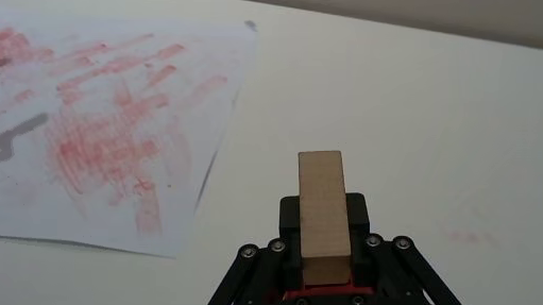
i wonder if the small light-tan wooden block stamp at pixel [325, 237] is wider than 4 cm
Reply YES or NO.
NO
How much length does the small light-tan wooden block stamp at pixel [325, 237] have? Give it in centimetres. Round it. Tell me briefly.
About 5 cm, I think.
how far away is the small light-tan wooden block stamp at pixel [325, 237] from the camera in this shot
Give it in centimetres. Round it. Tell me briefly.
Depth: 15 cm.
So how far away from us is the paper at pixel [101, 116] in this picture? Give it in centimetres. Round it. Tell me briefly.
The paper at pixel [101, 116] sits about 29 cm away.
